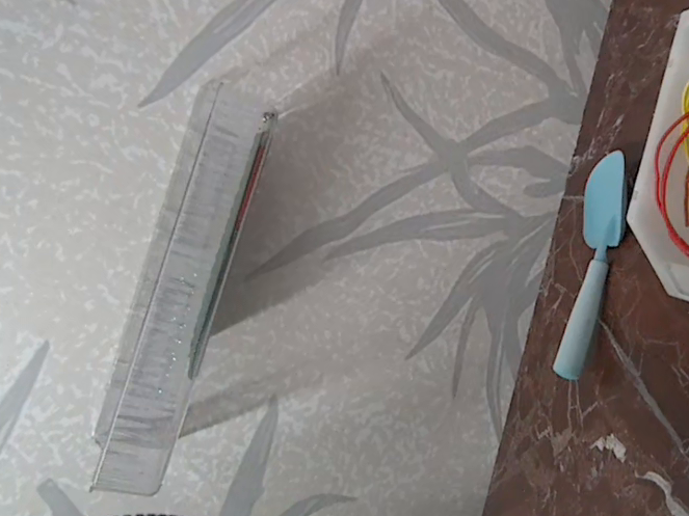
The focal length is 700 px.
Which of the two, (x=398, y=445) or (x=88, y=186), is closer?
(x=88, y=186)

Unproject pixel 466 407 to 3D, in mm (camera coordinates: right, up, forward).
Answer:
(152, -166, 838)

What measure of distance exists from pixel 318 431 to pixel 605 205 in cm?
40.3

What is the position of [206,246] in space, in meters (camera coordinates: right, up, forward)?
(-0.126, 0.013, 0.738)

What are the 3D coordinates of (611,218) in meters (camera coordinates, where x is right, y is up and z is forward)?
(0.246, 0.034, 0.607)

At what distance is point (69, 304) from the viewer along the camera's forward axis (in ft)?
2.554

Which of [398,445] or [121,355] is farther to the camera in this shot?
[398,445]

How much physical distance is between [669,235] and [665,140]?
61 mm

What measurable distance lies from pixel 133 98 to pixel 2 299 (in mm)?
220

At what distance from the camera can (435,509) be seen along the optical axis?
0.849 meters

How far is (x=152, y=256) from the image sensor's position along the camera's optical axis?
30.62 inches

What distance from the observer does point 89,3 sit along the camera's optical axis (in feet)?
2.443

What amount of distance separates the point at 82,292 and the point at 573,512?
51.7 centimetres

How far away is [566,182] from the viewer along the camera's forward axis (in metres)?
0.748

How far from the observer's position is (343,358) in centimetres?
81.6

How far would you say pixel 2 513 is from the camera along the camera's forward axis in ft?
2.613

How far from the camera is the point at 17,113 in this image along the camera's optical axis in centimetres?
75.1

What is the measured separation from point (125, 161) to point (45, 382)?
0.720 feet

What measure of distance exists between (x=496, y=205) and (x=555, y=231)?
3.46 inches

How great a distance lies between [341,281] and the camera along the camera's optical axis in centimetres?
80.5
